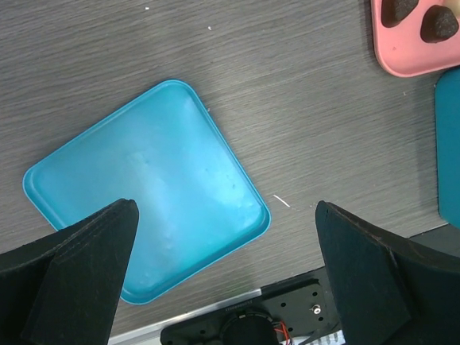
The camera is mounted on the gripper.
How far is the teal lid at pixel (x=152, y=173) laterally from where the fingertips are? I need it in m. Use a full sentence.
The side-to-side move that centers the gripper on the teal lid at pixel (x=152, y=173) is 0.07 m to the left.
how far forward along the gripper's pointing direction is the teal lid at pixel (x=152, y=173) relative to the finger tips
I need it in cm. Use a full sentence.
The teal lid at pixel (x=152, y=173) lies ahead of the gripper tips, along the gripper axis, by 11 cm.
